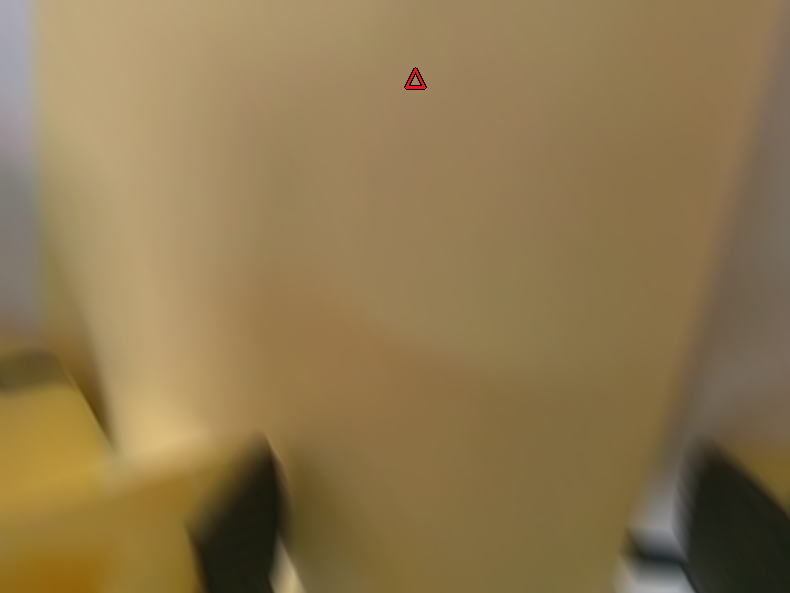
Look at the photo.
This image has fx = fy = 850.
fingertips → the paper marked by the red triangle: 5 cm.
